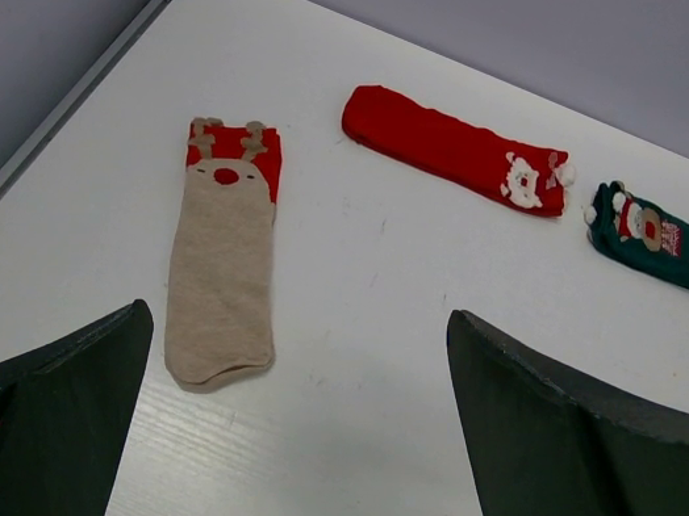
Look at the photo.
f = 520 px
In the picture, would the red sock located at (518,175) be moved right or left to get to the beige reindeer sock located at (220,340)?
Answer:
left
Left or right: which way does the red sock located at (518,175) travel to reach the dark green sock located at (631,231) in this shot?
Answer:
right
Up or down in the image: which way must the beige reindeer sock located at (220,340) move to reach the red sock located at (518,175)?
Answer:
up
